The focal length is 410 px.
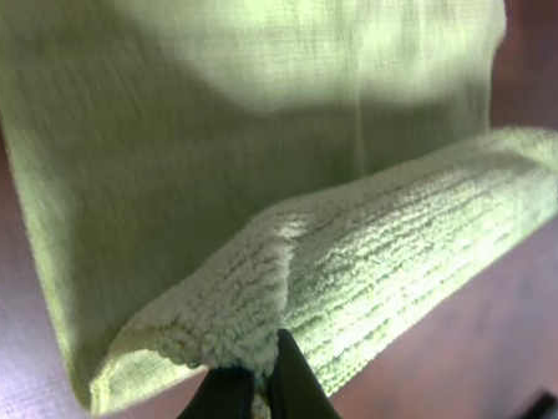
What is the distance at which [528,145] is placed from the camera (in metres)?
0.23

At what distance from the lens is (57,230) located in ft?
0.45

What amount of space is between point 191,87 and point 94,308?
0.305ft

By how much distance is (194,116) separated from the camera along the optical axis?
162mm

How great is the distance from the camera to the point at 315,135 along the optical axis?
207mm

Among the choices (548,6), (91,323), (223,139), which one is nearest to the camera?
(91,323)

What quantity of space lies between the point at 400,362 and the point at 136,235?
235mm

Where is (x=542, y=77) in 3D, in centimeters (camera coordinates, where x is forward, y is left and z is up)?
(37.8, -24.0, 12.0)

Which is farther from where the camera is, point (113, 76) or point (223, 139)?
point (223, 139)

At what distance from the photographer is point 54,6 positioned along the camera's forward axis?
0.12 metres

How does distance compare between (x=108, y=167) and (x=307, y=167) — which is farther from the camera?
(x=307, y=167)

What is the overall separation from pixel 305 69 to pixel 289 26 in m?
0.02

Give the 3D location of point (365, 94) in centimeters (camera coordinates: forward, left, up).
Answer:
(22.5, -4.8, 6.4)

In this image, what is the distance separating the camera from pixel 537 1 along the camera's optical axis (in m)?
0.34

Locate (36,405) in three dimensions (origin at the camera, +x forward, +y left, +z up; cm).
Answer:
(14.2, 8.8, -7.2)

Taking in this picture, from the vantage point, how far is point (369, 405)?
29.0 cm

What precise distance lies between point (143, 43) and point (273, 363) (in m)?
0.12

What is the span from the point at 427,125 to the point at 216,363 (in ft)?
0.78

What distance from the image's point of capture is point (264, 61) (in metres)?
0.18

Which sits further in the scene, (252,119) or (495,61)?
(495,61)

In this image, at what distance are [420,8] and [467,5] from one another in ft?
0.18

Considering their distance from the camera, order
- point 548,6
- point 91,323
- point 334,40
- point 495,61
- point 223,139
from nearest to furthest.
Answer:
point 91,323, point 223,139, point 334,40, point 495,61, point 548,6

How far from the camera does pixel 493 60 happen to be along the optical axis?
1.027ft
